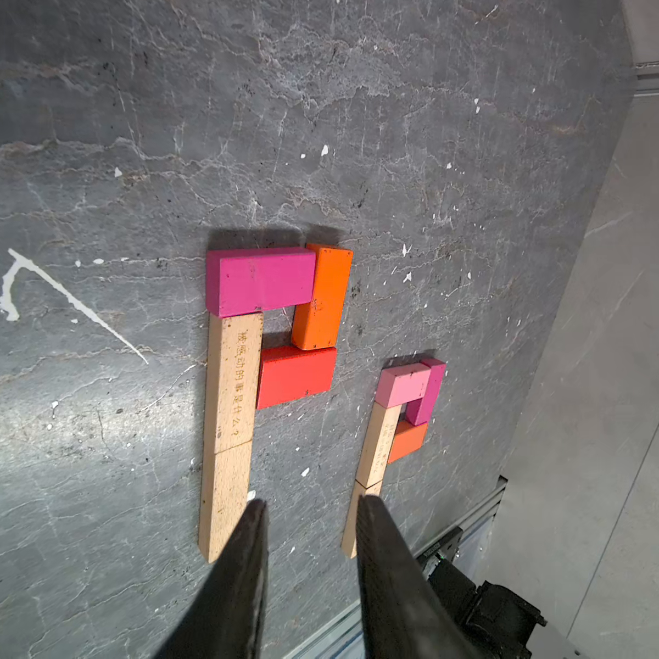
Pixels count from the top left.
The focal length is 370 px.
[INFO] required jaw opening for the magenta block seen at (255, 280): 3.0 centimetres
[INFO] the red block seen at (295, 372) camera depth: 22.6 centimetres
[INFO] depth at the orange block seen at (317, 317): 22.5 centimetres
